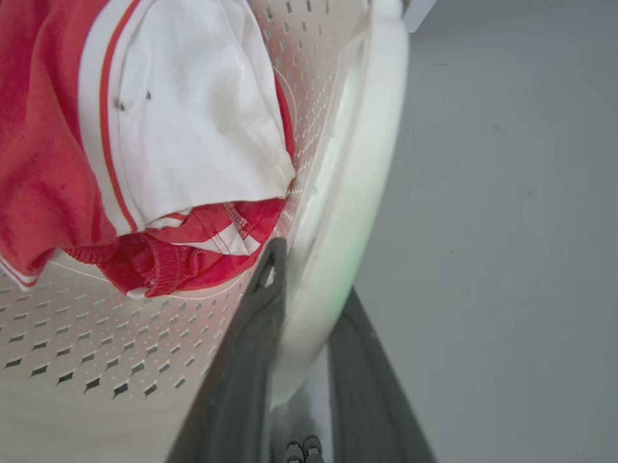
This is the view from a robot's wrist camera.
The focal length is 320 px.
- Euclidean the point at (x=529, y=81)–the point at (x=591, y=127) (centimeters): 9.0
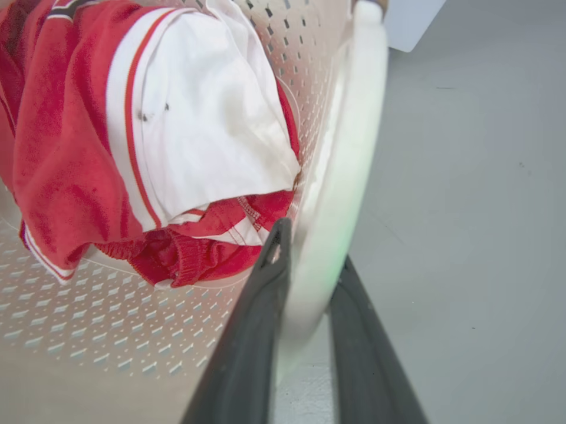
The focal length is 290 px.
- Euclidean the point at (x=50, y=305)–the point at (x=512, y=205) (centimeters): 43.7
